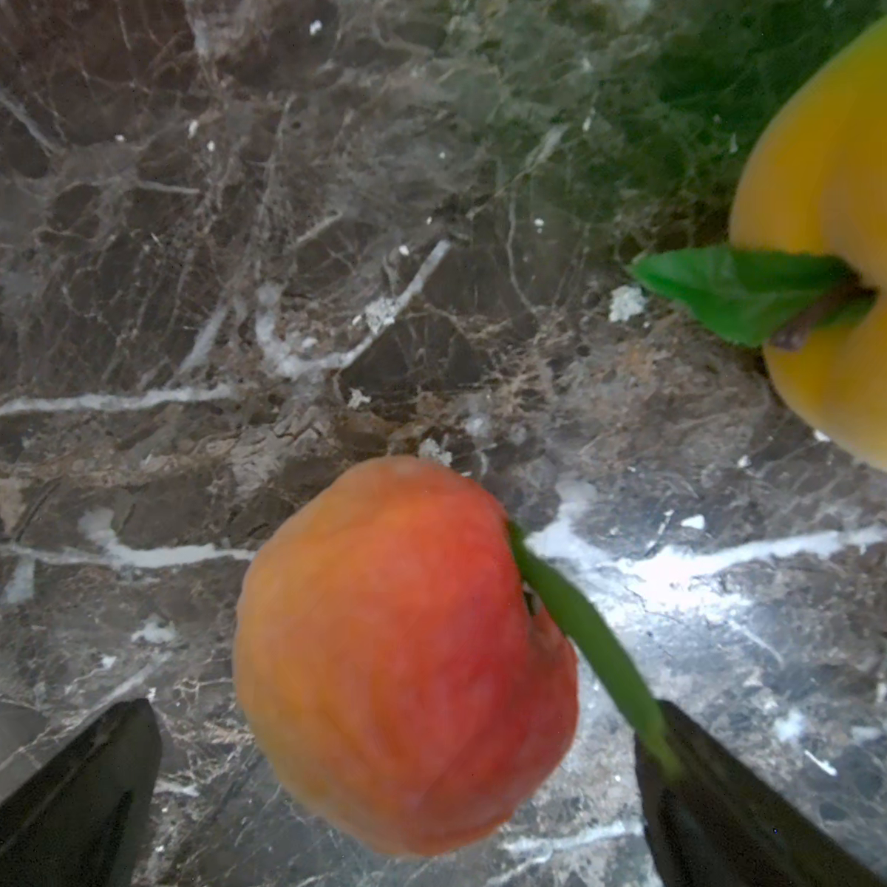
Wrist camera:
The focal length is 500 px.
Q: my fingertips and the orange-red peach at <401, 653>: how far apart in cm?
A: Roughly 2.9 centimeters
